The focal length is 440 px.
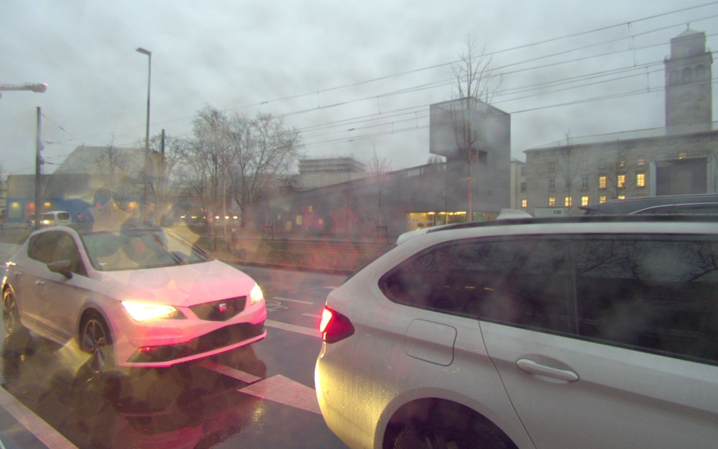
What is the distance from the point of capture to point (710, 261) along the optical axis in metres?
1.60

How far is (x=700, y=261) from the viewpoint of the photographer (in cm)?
166

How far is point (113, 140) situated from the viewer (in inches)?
922

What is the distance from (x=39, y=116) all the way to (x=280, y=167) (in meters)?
45.7

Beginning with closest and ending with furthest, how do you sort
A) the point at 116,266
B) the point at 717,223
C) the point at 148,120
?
the point at 717,223
the point at 116,266
the point at 148,120

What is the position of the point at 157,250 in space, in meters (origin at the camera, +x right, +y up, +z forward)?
(-2.82, -0.35, 6.08)

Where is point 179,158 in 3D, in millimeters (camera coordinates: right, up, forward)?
(-30657, 10957, 74008)

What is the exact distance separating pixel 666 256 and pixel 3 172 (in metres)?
45.3

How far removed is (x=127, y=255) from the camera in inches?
229

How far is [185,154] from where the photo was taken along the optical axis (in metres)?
75.3

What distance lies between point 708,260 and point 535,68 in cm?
95

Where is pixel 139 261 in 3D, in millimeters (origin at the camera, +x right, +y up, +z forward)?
(-2978, -486, 5878)

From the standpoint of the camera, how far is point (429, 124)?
45451 mm

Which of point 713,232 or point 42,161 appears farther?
point 42,161

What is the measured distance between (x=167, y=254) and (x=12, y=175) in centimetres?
3944

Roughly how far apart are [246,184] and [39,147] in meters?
41.9

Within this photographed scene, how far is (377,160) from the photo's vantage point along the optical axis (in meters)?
26.1

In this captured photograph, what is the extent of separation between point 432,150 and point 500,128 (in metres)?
8.38

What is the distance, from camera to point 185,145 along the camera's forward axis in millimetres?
61556

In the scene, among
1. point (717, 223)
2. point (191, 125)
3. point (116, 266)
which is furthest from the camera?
point (191, 125)

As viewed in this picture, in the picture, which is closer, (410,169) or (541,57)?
(541,57)

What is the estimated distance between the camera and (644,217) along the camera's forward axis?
1754 millimetres
